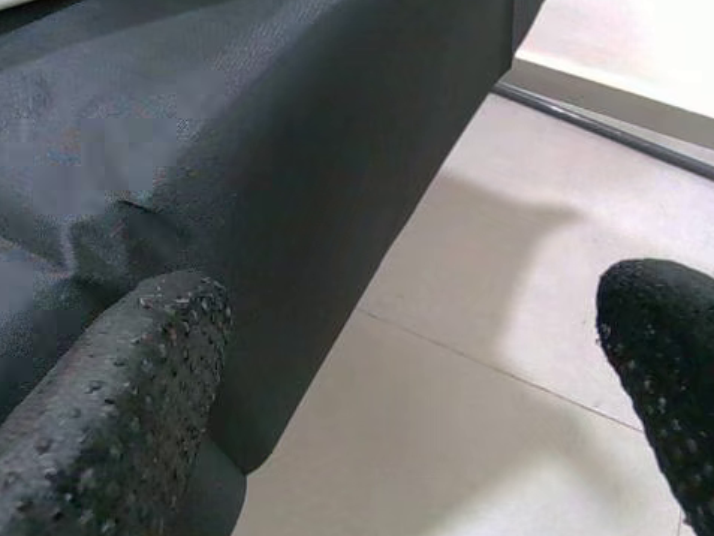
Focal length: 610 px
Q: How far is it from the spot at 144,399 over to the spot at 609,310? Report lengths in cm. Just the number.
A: 7
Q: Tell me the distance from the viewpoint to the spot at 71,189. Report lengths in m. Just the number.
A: 0.14
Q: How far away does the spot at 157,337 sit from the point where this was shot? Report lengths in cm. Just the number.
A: 8
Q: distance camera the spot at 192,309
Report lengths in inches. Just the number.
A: 3
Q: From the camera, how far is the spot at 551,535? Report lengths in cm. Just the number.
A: 73
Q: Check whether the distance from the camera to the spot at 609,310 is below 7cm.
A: no
